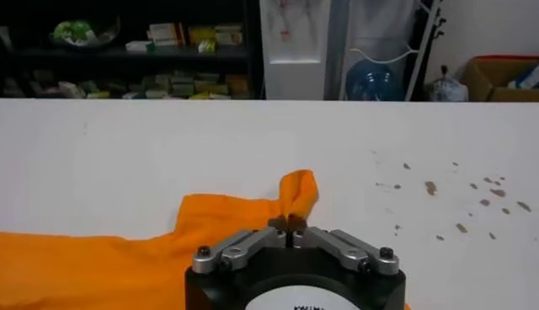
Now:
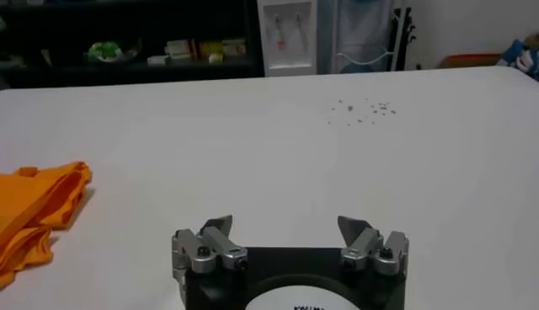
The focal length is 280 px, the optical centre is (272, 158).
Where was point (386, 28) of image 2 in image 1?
[409, 19]
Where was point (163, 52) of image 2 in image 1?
[146, 37]
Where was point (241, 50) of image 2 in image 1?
[237, 39]
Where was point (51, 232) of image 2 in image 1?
out of view
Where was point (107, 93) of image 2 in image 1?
[5, 116]
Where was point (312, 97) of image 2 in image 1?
[351, 153]
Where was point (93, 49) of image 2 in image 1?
[59, 29]
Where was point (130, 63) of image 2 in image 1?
[106, 48]
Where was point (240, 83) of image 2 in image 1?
[223, 112]
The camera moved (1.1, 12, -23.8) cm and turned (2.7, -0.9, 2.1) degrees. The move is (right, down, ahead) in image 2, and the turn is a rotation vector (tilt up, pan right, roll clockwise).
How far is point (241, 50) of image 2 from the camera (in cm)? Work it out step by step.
Same point in image 1: (237, 39)
Lens distortion: small
With the camera's turn undone = (237, 39) rotated by (-2.7, 0.9, -2.1) degrees = (238, 56)
Disparity in y = 56 − 50 = 6 px, too small to triangulate
Depth ≈ 175.0 cm
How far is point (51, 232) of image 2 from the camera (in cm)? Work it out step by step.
Same point in image 1: out of view, so can't triangulate
Depth ≈ 31.9 cm
